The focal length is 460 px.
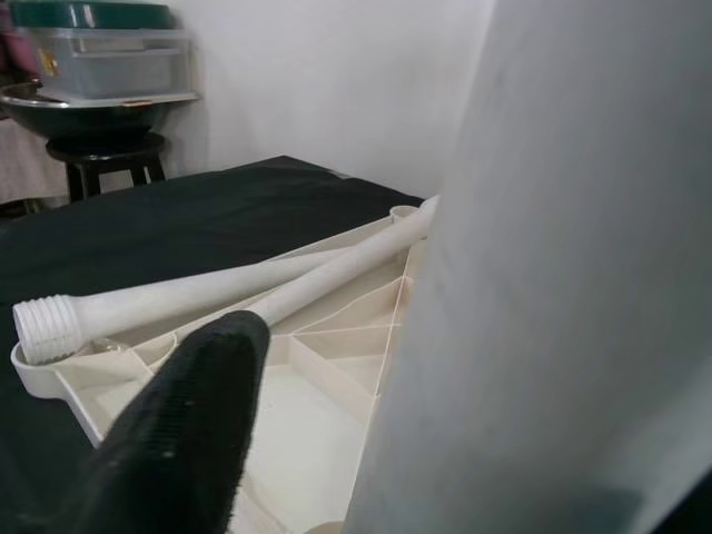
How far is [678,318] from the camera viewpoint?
65 millimetres

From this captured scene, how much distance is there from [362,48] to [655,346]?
85.7cm

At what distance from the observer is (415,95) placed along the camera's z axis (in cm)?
80.0

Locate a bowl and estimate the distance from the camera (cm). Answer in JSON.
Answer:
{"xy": [101, 106], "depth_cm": 95.5}

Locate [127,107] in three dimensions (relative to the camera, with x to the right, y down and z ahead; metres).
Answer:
(-0.518, -0.361, 1.010)

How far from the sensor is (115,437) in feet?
0.206

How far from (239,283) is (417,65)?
0.533m

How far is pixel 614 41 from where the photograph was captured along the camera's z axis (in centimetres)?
7.4

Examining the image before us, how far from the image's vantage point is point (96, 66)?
3.077 feet

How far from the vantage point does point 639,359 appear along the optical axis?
7.0 cm

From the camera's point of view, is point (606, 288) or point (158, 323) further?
point (158, 323)

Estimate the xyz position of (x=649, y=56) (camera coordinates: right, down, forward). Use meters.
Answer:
(0.045, -0.034, 0.071)

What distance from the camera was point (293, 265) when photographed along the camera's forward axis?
509 millimetres

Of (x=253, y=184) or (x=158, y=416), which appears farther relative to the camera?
(x=253, y=184)

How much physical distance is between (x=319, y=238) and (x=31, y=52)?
76.2 centimetres

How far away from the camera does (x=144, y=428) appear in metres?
0.063

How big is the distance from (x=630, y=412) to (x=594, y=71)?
0.056m

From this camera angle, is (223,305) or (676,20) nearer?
(676,20)
